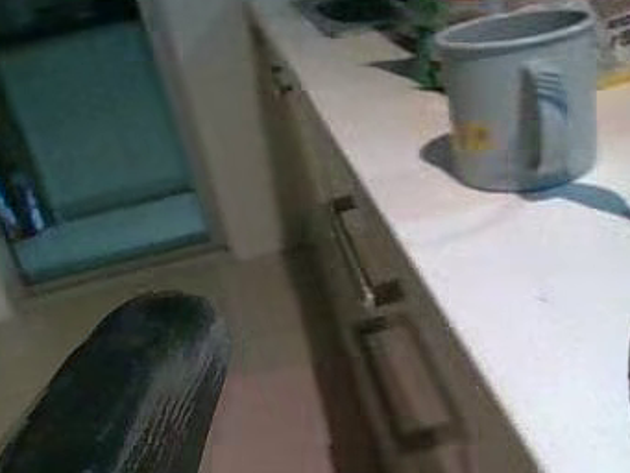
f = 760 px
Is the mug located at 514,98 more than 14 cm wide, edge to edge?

no

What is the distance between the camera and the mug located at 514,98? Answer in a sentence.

The mug located at 514,98 sits about 37.0 cm away.

